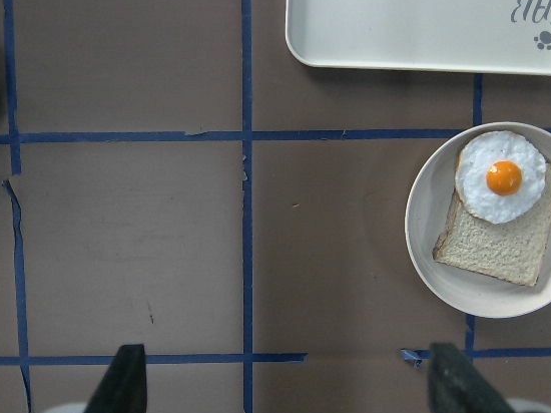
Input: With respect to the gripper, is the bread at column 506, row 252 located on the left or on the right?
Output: right
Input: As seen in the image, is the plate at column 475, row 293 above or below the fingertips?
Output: above
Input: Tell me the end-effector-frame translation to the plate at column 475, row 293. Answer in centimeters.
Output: 22.3 to the right, 8.7 down, 31.7 forward
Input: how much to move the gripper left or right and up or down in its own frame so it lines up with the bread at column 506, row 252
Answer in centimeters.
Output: 25.0 to the right, 4.2 down
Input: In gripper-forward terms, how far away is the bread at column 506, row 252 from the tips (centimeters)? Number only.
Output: 31.3
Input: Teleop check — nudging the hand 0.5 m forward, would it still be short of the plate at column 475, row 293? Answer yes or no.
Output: no
